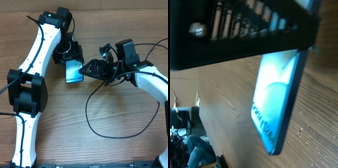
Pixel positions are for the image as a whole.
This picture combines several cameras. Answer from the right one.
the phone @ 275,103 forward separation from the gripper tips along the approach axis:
4 cm
